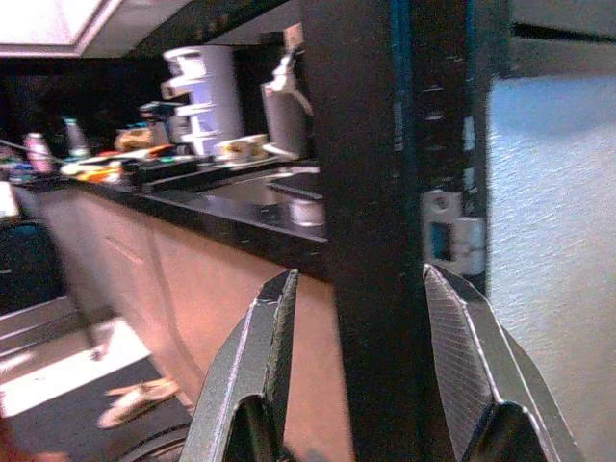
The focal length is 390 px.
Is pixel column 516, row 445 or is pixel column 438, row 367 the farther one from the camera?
pixel column 438, row 367
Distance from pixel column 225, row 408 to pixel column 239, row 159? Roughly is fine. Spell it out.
one thousand one hundred eight millimetres
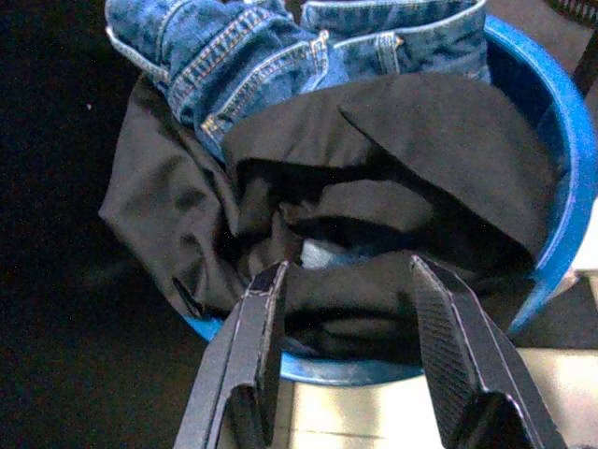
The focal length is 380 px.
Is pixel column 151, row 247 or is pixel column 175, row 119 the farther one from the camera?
pixel column 175, row 119
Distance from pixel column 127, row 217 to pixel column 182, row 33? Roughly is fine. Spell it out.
one hundred twenty-five millimetres
